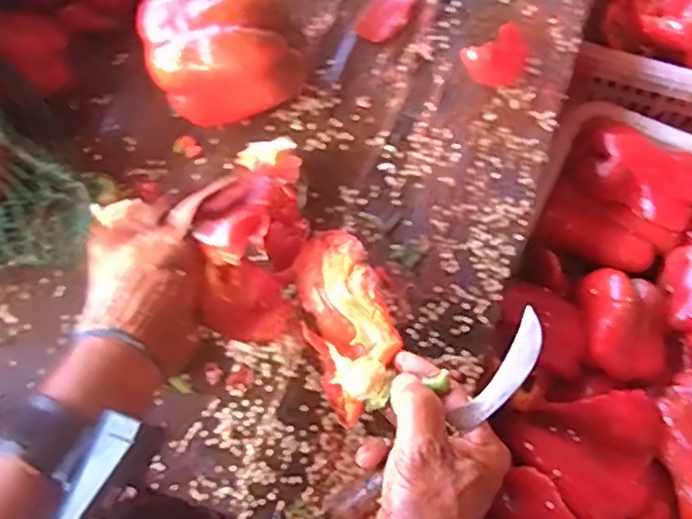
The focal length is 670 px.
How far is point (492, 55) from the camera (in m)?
0.569
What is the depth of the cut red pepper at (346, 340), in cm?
44.7
